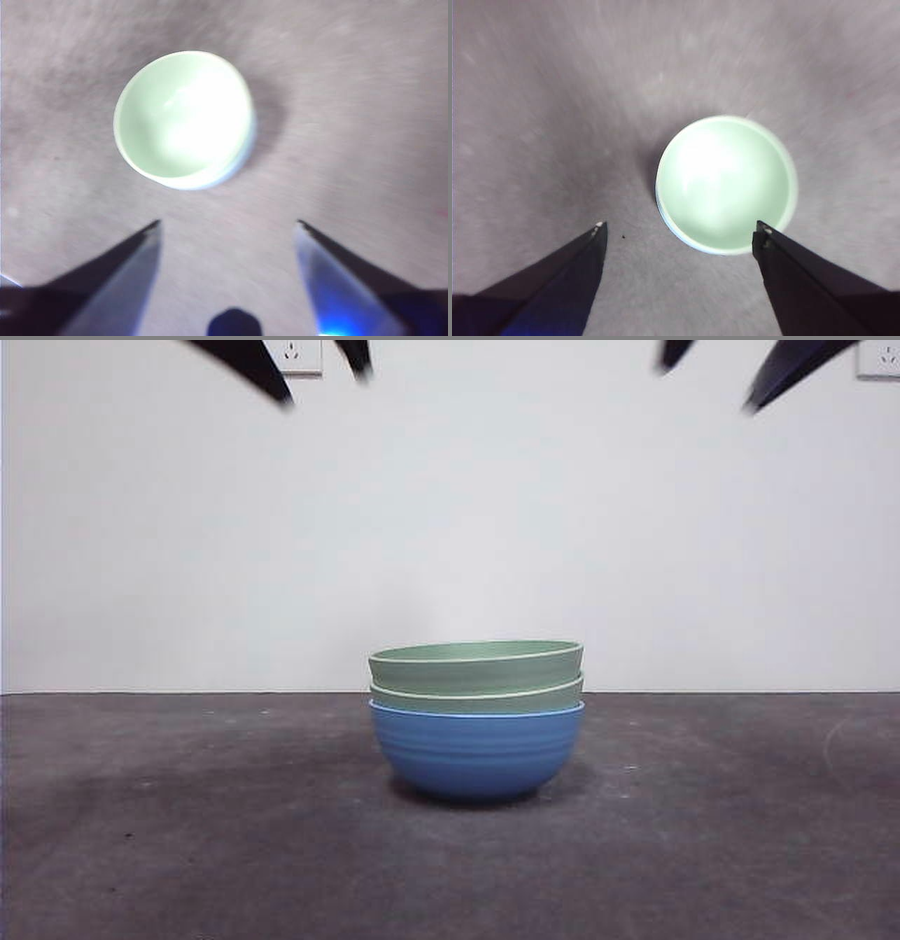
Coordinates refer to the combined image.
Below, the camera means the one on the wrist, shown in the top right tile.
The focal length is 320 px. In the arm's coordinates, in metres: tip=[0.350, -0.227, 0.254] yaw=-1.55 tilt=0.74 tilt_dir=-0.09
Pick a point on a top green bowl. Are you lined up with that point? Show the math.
Top green bowl: pixel (726, 183)
Spot straight below the gripper: (661, 271)
Gap right in the image ≈ 0.078 m
Gap up in the image ≈ 0.102 m
Image right, in the arm's axes = (cos(yaw), sin(yaw)) = (cos(-1.55), sin(-1.55)) = (0.021, -1.000)
Image up, in the arm's axes = (-sin(yaw), cos(yaw)) = (1.000, 0.021)
Move = gap right · image right + gap up · image up = 0.078 · (0.021, -1.000) + 0.102 · (1.000, 0.021) = (0.104, -0.076) m
Goal = tip + move = (0.350, -0.227) + (0.104, -0.076) = (0.454, -0.303) m
Distance to move = √(0.104² + (-0.076)²) = 0.129 m
Lined up (within 0.02 m)? 0.129 ≥ 0.02, so no
